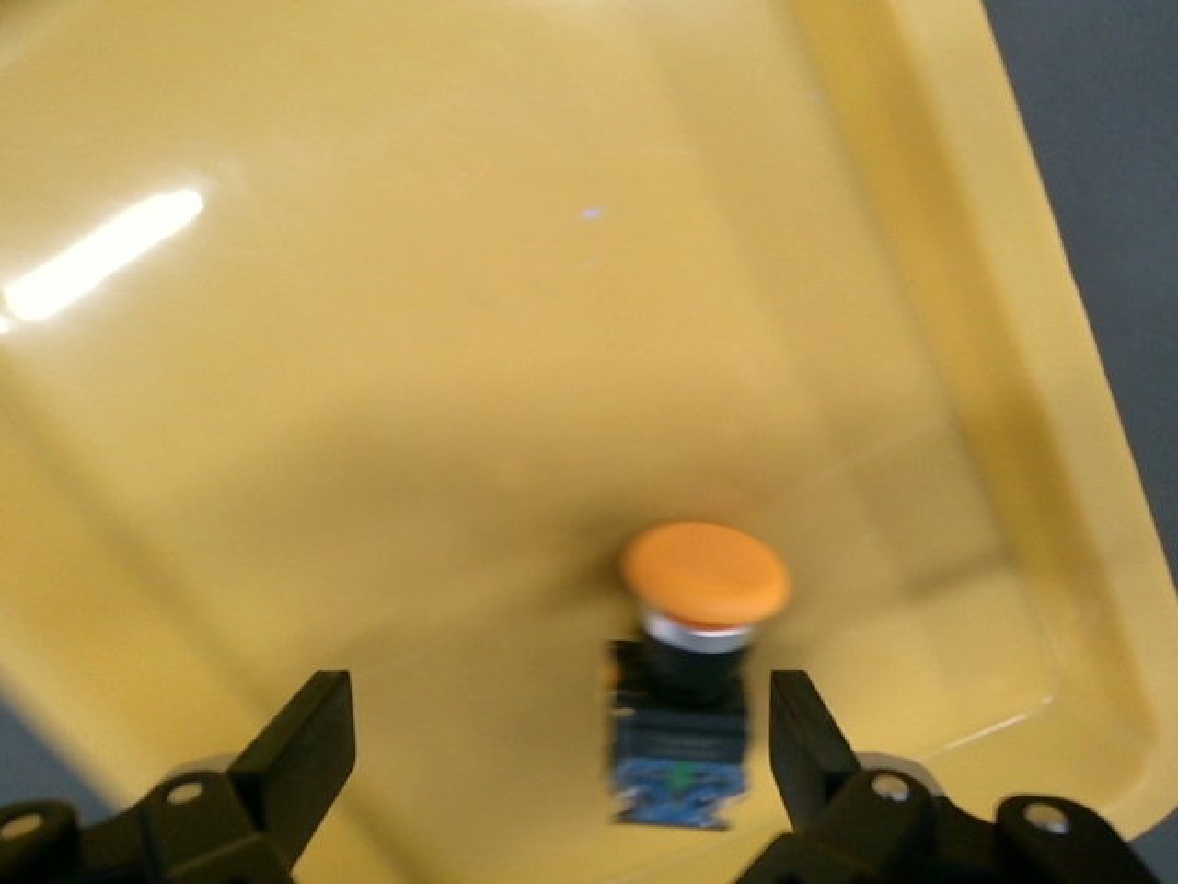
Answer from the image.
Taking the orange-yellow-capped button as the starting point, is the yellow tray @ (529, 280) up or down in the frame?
up
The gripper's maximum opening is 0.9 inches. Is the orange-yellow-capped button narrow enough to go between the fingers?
No
